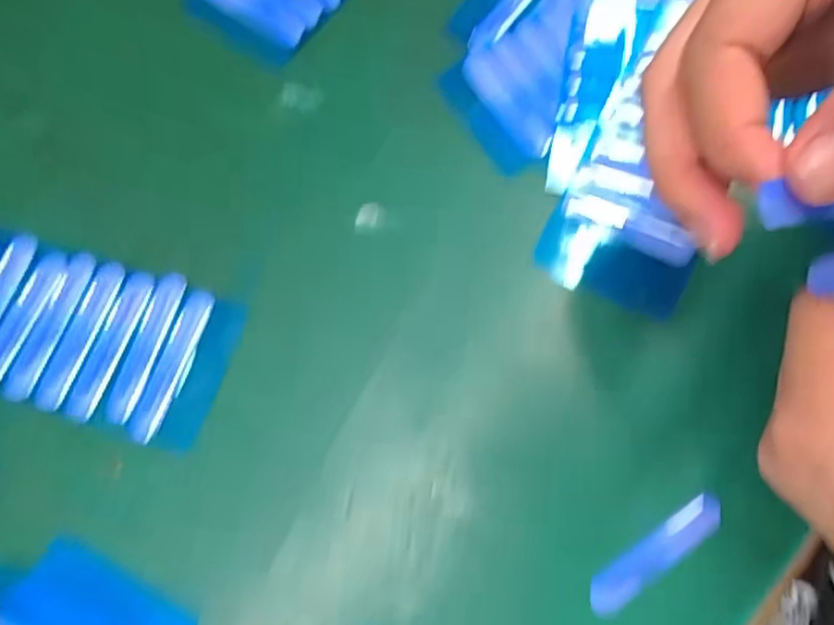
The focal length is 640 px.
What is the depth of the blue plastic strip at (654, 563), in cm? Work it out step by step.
Edges: (590, 607), (719, 503)
Actual size: about 5.4 cm
Size in pixels = sqrt((719 - 590)^2 + (607 - 503)^2) = 166 px
Distance = focal length * actual size / size in pixels = 640 * 5.4 / 166 = 20.8 cm
